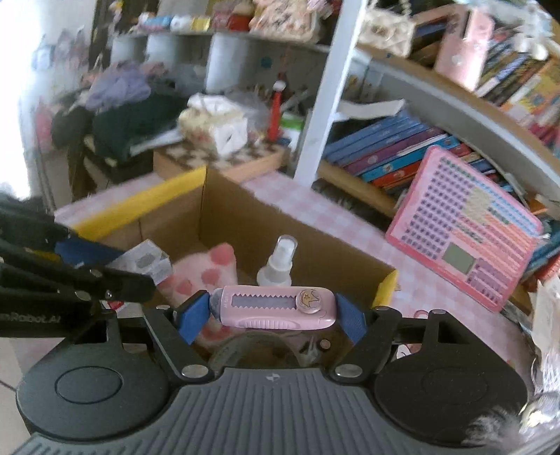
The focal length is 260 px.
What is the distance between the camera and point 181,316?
0.101 metres

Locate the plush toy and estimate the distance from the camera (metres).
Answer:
(213,270), 0.234 metres

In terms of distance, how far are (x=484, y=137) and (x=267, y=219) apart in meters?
0.634

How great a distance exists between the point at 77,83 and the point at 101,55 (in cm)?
40.2

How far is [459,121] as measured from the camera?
506 millimetres

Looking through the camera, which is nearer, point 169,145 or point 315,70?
point 169,145

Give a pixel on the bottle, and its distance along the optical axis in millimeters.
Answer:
(278,263), 220 millimeters

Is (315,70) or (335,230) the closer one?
(335,230)

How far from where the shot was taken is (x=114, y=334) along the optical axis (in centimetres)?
6.5

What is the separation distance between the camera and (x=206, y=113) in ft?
1.530

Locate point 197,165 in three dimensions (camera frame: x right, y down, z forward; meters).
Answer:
(-0.132, -0.117, 0.435)

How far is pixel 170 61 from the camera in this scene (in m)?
0.873

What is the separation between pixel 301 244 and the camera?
261mm

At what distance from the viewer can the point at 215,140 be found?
1.474 feet

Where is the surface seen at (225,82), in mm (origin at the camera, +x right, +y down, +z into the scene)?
(-151, -489, 740)

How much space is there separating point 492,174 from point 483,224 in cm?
11.3

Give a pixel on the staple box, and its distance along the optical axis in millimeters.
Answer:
[146,261], 156 millimeters

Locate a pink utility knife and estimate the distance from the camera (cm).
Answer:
(276, 306), 13.3 cm

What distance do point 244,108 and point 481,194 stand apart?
550 mm

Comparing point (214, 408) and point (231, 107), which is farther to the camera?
point (231, 107)

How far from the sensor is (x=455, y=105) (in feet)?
1.338
